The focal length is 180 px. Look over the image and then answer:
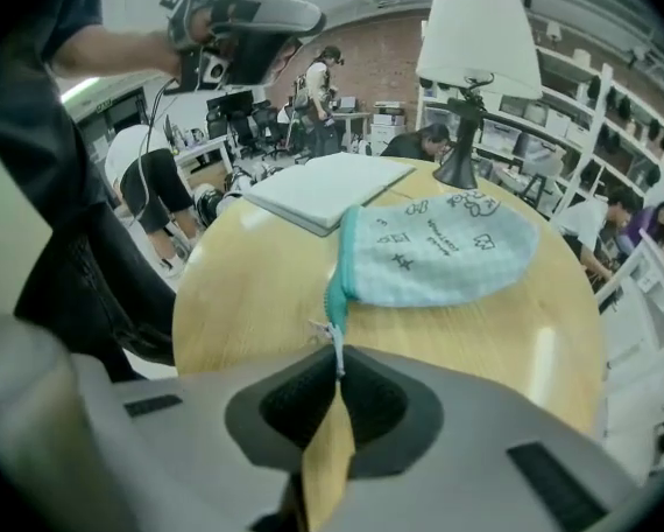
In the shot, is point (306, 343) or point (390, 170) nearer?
point (306, 343)

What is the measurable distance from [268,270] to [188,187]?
1946 millimetres

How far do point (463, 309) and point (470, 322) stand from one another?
13 millimetres

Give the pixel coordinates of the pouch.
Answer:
(442, 249)

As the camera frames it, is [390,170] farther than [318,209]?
Yes

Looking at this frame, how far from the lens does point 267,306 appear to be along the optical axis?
0.532 ft

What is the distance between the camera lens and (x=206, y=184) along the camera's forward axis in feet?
4.57

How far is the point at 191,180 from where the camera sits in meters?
1.42

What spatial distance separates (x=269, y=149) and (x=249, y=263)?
3902 mm

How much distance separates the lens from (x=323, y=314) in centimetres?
15.3

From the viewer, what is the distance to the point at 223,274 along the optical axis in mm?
192

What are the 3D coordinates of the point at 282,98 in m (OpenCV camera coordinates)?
(-1.249, -4.041, 3.178)

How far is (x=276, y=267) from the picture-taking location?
19.3cm

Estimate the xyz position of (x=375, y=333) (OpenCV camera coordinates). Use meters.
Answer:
(0.036, 0.055, 0.138)

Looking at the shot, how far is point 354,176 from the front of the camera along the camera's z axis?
308 millimetres

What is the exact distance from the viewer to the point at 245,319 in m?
0.15

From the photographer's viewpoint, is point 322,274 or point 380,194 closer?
point 322,274

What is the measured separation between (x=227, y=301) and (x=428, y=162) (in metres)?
0.51
